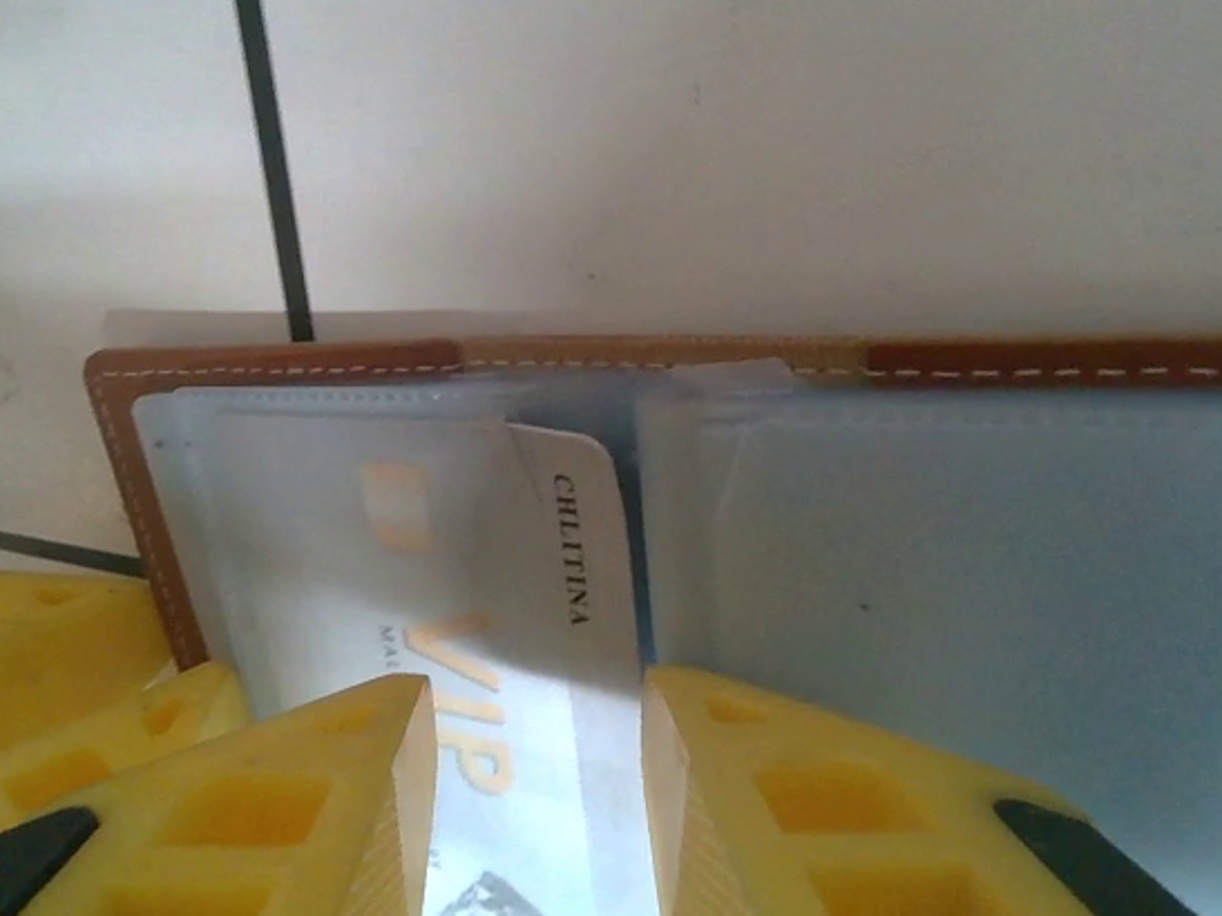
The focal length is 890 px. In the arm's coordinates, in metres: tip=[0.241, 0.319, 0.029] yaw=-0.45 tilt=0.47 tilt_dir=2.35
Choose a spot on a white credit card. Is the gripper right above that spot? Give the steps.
White credit card: pixel (452, 550)
Where the gripper would land: (550, 698)
Error right in the picture ≈ -0.011 m
Error up in the picture ≈ 0.014 m
Picture right, in the arm's axes = (cos(yaw), sin(yaw)) = (cos(-0.45), sin(-0.45)) = (0.900, -0.435)
Picture up, in the arm's axes = (-sin(yaw), cos(yaw)) = (0.435, 0.900)
Move = error right × picture right + error up × picture up = -0.011 × (0.900, -0.435) + 0.014 × (0.435, 0.900) = (-0.004, 0.017) m
Target = tip + move = (0.241, 0.319) + (-0.004, 0.017) = (0.237, 0.336) m
Distance to move = √((-0.004)² + 0.017²) = 0.017 m
Lined up (within 0.02 m)? 0.017 < 0.02, so yes
